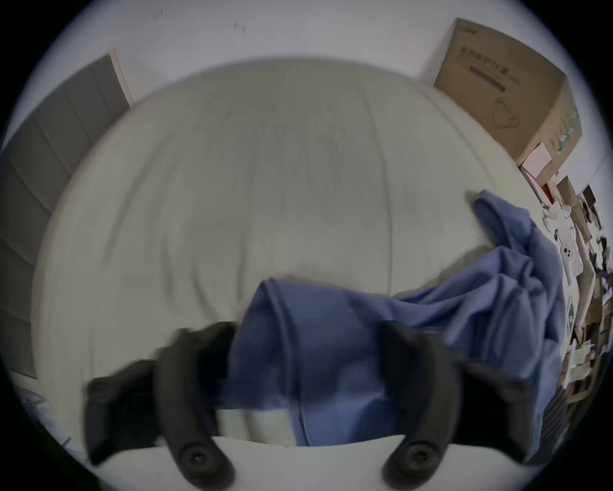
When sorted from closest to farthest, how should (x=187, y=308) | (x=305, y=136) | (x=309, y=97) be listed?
(x=187, y=308) → (x=305, y=136) → (x=309, y=97)

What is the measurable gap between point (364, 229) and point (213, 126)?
22.2 cm

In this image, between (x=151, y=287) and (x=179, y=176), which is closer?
(x=151, y=287)

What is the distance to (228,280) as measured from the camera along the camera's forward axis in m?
0.105

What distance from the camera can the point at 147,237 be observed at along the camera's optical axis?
114 millimetres

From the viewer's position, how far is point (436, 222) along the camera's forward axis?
131 millimetres

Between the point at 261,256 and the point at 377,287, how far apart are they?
76mm

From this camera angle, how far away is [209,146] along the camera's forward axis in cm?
16.1

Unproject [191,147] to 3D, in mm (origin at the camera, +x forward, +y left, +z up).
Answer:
(162, 132, 113)

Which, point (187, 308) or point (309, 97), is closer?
point (187, 308)

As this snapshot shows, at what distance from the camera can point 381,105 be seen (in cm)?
22.9

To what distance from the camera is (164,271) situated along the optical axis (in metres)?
0.104

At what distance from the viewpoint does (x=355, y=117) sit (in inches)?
7.70

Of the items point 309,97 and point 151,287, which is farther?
point 309,97

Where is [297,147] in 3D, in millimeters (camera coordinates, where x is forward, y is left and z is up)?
(158, 9, 94)

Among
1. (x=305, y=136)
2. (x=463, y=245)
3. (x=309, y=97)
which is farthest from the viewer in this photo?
(x=309, y=97)

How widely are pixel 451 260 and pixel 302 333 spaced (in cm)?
12.7

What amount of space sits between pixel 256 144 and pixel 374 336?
192 mm

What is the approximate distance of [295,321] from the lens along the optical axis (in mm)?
97

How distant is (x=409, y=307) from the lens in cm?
10.2

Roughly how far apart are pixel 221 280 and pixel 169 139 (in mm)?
227

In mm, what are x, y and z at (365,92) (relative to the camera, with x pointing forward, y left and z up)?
(256, -114, 297)

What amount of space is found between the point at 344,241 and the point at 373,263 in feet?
0.079
